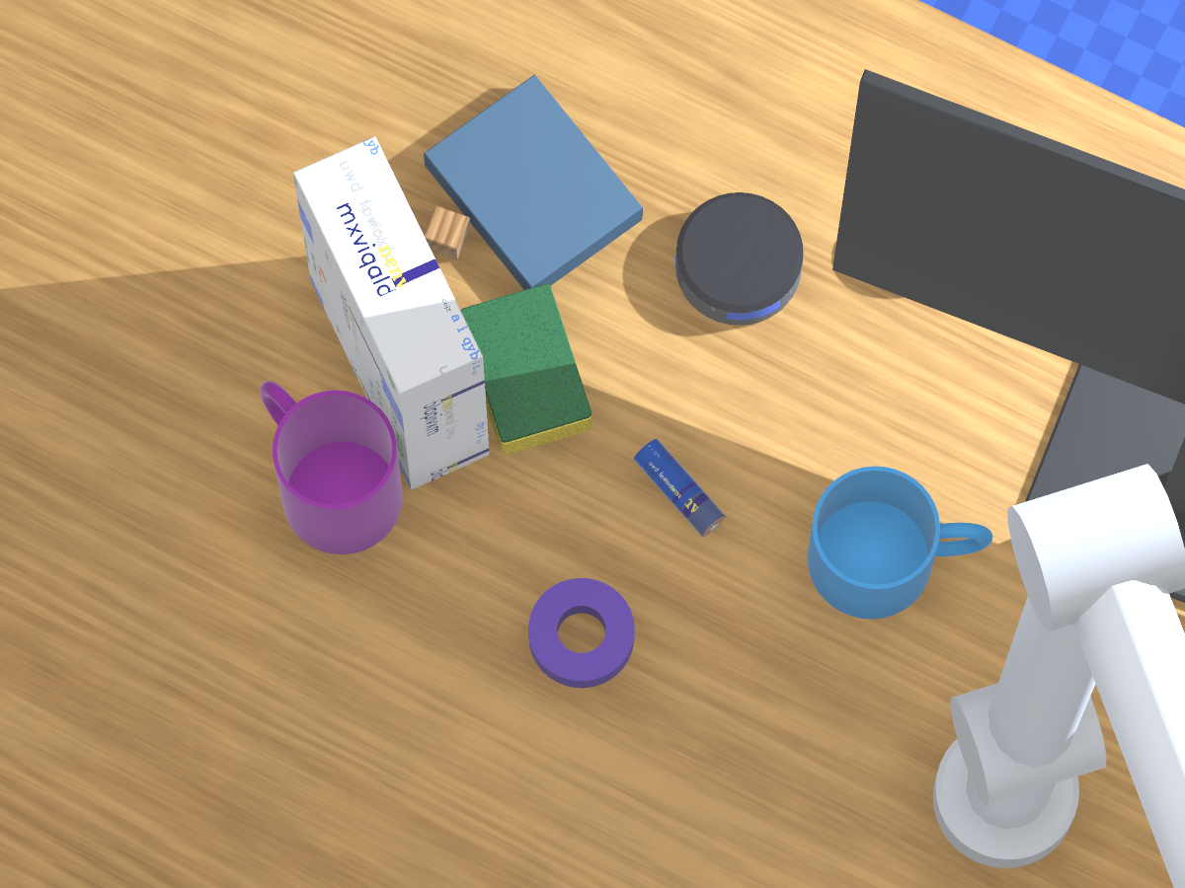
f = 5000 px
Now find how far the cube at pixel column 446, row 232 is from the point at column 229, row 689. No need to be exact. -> 0.3 meters
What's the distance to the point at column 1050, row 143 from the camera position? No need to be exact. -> 2.9 meters
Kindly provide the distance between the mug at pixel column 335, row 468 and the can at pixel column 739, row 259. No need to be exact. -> 0.3 meters
